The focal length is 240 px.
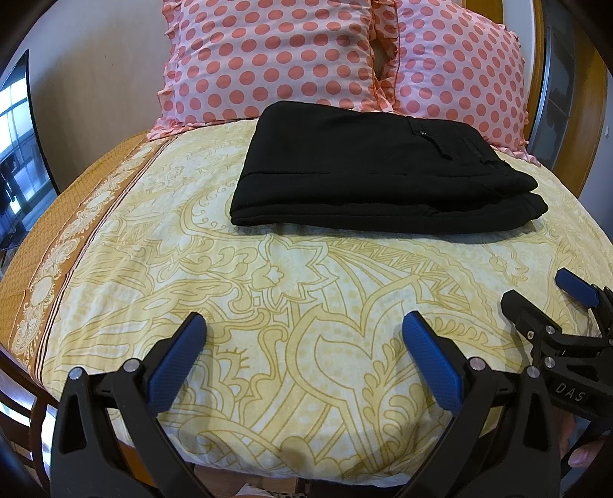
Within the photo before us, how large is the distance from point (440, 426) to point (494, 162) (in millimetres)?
293

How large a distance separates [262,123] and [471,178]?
0.218 metres

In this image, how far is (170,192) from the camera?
209 millimetres

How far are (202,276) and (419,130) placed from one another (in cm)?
30.6

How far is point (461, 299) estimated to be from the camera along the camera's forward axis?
122 mm

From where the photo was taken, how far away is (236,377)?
0.310 feet

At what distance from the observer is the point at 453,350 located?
0.071 m

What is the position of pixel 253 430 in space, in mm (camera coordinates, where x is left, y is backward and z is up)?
(22, -75, -76)

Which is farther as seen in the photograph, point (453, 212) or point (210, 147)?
point (210, 147)

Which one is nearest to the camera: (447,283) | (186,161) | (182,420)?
(182,420)

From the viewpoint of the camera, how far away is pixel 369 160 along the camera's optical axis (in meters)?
0.198

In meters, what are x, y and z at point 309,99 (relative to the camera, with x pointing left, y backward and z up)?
(-0.006, -0.367, 0.276)

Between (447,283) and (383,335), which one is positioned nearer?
(383,335)

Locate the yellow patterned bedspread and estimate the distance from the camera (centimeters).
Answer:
(299, 299), 12.6 centimeters

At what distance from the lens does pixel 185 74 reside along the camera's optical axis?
0.320 metres

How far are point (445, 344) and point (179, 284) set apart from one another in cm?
14.4

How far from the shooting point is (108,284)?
0.124 meters

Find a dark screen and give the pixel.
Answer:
(19, 153)

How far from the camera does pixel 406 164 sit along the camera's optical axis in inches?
7.67
